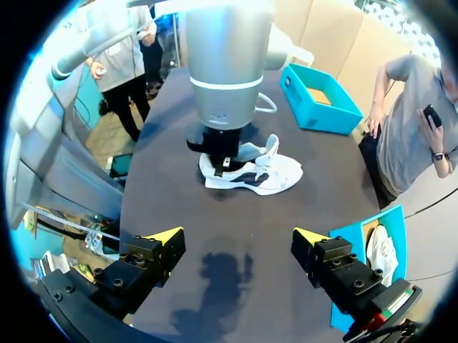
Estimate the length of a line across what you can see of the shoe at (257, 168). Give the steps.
True size ≈ 25.9 cm
Edges: (204, 183), (292, 159)
Size in the image = √((292 − 204)² + (183 − 159)²) = 91 px
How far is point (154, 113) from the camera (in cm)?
54.2
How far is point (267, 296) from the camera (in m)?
0.300
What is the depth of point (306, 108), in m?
0.487
